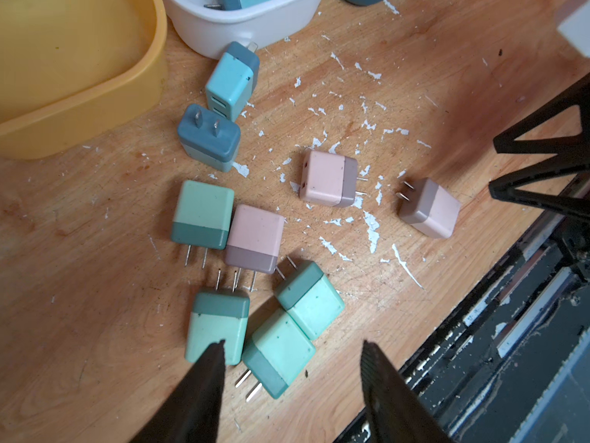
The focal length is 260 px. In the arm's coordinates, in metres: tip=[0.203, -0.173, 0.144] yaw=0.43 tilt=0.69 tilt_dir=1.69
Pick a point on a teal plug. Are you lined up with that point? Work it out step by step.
Teal plug: pixel (307, 295)
Going straight down, the gripper lands at: (253, 300)
Offset right in the picture ≈ 0.040 m
Offset up in the picture ≈ 0.006 m
Picture right, in the arm's axes = (cos(yaw), sin(yaw)) = (cos(0.43), sin(0.43)) = (0.909, 0.417)
Picture up, in the arm's axes = (-sin(yaw), cos(yaw)) = (-0.417, 0.909)
Move = offset right × picture right + offset up × picture up = 0.040 × (0.909, 0.417) + 0.006 × (-0.417, 0.909) = (0.034, 0.022) m
Goal = tip + move = (0.203, -0.173) + (0.034, 0.022) = (0.237, -0.151) m
Length of the move = √(0.034² + 0.022²) = 0.040 m
Lined up (within 0.02 m)? 0.040 ≥ 0.02, so no
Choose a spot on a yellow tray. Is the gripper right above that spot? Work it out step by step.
Yellow tray: pixel (41, 65)
Going straight down, the gripper lands at: (253, 300)
Offset right in the picture ≈ -0.171 m
Offset up in the picture ≈ 0.174 m
Picture right, in the arm's axes = (cos(yaw), sin(yaw)) = (cos(0.43), sin(0.43)) = (0.909, 0.417)
Picture up, in the arm's axes = (-sin(yaw), cos(yaw)) = (-0.417, 0.909)
Move = offset right × picture right + offset up × picture up = -0.171 × (0.909, 0.417) + 0.174 × (-0.417, 0.909) = (-0.228, 0.087) m
Goal = tip + move = (0.203, -0.173) + (-0.228, 0.087) = (-0.025, -0.086) m
Length of the move = √((-0.228)² + 0.087²) = 0.244 m
Lined up (within 0.02 m)? 0.244 ≥ 0.02, so no
